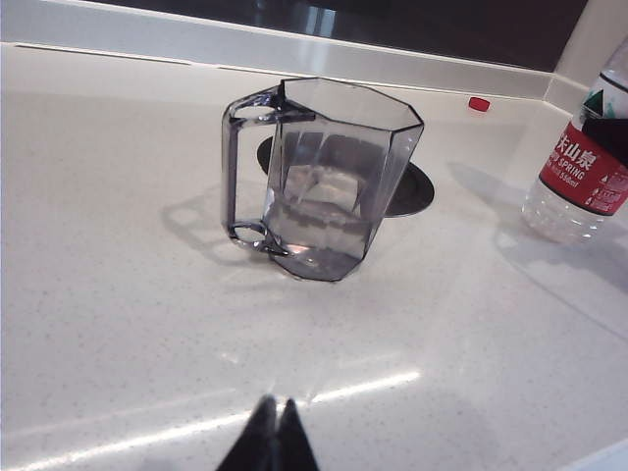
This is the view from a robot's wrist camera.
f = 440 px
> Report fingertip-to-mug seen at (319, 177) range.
15.7 centimetres
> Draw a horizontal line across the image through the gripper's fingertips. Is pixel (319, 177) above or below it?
above
